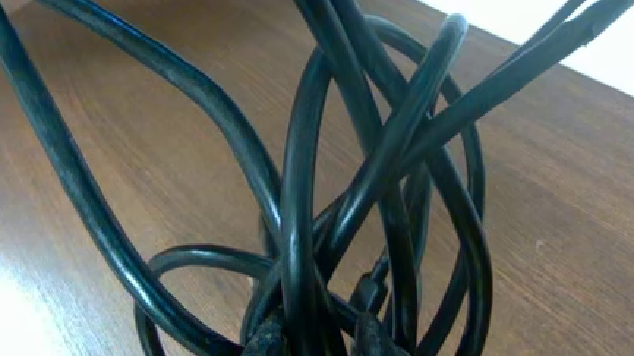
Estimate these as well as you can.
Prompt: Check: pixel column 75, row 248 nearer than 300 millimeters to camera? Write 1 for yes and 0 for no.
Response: 0

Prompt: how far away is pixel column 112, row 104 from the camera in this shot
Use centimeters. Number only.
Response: 63.8

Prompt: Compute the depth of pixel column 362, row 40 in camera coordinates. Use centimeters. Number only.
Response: 9.9

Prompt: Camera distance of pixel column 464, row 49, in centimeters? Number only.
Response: 55.5

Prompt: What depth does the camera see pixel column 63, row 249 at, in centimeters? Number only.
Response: 51.0

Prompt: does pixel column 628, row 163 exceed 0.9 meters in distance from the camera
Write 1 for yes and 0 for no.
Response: 0

